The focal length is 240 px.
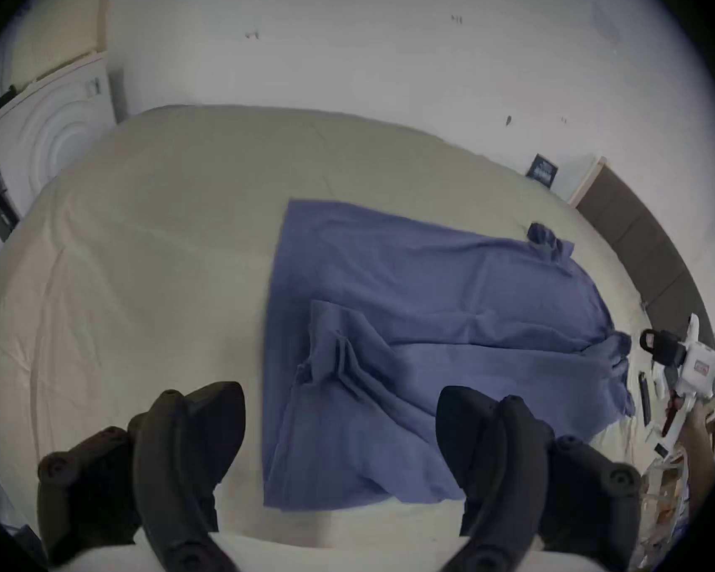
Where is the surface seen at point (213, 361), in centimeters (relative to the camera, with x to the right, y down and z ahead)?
(-11.5, 6.2, 16.3)

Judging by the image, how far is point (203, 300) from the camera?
189mm

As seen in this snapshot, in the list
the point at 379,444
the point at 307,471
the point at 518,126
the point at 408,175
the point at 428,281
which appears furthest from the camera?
the point at 518,126

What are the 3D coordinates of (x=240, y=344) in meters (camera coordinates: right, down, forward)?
(-0.097, 0.049, 0.177)

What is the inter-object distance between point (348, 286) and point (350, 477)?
0.543ft

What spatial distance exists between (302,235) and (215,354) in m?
0.150

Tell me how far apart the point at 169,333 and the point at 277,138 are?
44.5 cm

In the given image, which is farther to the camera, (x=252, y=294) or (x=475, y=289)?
(x=475, y=289)

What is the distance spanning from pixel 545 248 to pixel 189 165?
66.4cm

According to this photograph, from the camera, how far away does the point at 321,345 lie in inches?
7.31

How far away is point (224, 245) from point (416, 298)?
0.212 metres

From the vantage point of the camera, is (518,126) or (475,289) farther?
(518,126)

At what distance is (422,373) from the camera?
0.191 meters

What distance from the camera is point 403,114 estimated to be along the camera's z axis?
701mm

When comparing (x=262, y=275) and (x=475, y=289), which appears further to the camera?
(x=475, y=289)

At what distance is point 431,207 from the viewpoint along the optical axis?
0.372 meters

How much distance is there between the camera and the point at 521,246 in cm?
35.1

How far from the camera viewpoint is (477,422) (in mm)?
68

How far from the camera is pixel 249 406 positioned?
152 millimetres

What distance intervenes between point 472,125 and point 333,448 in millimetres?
1037

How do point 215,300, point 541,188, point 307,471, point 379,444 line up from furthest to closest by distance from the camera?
point 541,188, point 215,300, point 379,444, point 307,471

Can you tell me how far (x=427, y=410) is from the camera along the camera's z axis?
176 mm

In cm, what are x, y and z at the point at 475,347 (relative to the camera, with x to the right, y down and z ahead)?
(12.0, 6.2, 21.8)
